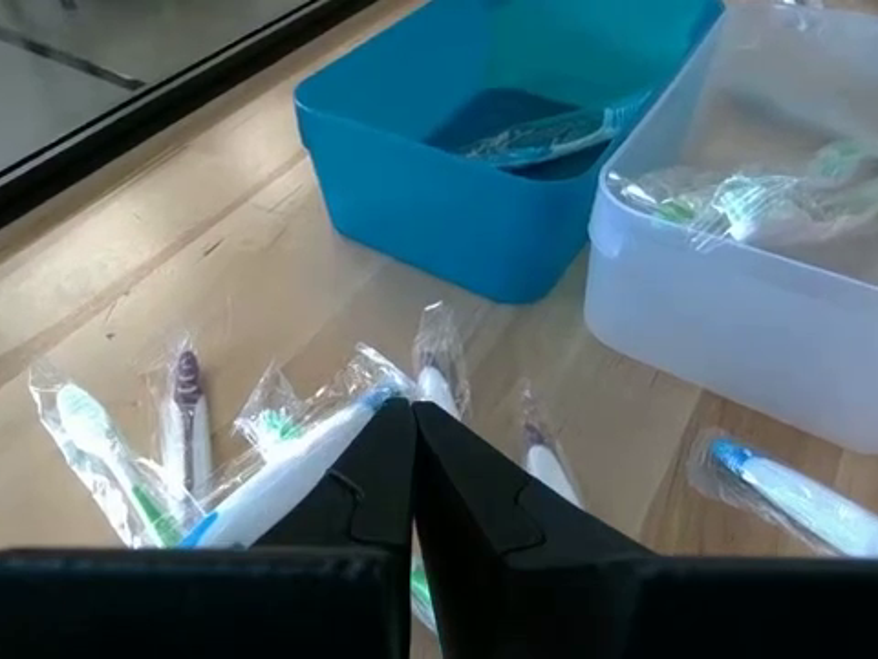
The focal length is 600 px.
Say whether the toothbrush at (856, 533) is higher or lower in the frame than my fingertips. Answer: lower
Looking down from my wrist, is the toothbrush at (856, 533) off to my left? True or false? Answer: false
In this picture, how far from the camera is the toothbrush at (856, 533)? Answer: ~0.168 m
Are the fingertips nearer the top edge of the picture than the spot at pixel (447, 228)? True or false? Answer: false
